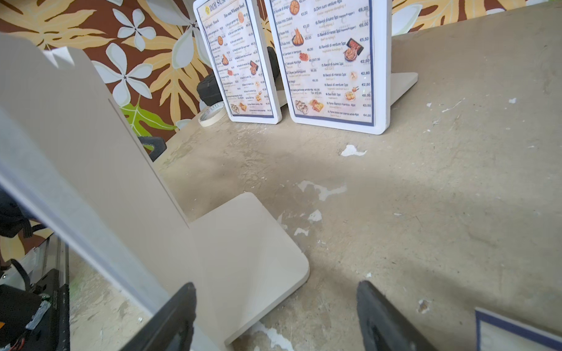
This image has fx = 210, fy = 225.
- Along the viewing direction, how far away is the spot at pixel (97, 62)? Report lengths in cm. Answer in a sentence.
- The range from the camera to the spot at pixel (97, 62) is 52.0 centimeters.
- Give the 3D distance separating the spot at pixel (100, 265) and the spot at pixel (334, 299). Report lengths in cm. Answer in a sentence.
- In the real scene, the spot at pixel (100, 265) and the spot at pixel (334, 299) are separated by 15.9 centimeters, point to point.
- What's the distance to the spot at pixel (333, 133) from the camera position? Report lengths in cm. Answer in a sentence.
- The camera depth at the spot at pixel (333, 133) is 31.2 centimeters.
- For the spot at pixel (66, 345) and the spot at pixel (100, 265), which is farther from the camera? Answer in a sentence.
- Of the pair the spot at pixel (66, 345) and the spot at pixel (100, 265), the one farther out is the spot at pixel (66, 345).
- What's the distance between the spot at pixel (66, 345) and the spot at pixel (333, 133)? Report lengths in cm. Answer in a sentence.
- Measured in 3D, the distance from the spot at pixel (66, 345) to the spot at pixel (333, 133) is 44.1 centimeters.
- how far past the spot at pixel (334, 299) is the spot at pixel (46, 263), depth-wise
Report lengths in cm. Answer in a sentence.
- The spot at pixel (46, 263) is farther from the camera than the spot at pixel (334, 299) by 26.0 centimeters.
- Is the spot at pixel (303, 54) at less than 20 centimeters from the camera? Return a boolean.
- false
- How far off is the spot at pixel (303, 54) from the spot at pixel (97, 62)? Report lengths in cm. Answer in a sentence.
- A straight line from the spot at pixel (97, 62) to the spot at pixel (303, 54) would be 56.9 centimeters long.
